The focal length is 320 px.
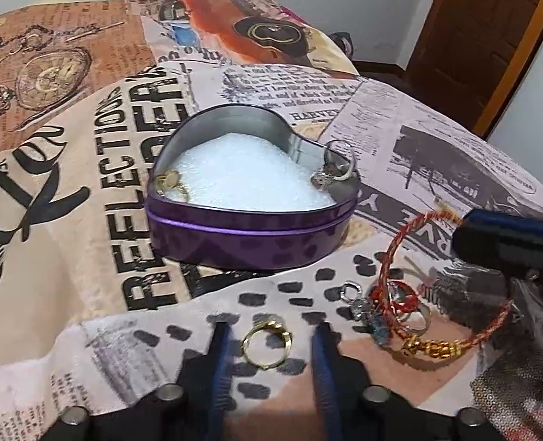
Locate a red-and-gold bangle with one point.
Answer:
(394, 250)

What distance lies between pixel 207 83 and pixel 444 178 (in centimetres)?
20.0

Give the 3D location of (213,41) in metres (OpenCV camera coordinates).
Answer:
(-0.102, -0.319, 0.502)

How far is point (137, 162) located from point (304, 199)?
0.343 feet

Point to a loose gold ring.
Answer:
[266, 347]

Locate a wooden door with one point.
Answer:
(499, 4)

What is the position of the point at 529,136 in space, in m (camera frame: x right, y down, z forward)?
(0.903, -0.325, 0.840)

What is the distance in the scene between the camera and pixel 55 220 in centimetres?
13.8

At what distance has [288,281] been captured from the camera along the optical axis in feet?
0.46

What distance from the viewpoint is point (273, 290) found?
0.14 metres

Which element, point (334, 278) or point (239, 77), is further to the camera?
point (239, 77)

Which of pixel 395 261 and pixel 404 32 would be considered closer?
pixel 395 261

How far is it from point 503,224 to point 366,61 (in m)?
2.10

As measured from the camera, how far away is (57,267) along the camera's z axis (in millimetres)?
121

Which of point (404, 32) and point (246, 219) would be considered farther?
point (404, 32)

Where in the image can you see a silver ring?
(337, 172)

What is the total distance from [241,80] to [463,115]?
6.144ft

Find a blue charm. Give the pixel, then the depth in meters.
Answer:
(382,333), 0.121 meters

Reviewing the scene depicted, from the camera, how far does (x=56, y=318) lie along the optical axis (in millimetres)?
105

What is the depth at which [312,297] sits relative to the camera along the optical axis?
0.14 meters

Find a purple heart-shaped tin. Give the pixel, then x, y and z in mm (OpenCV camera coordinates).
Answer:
[253,235], at (-7, 6, 129)

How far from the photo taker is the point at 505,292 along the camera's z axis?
0.13m

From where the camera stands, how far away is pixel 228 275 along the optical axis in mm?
138
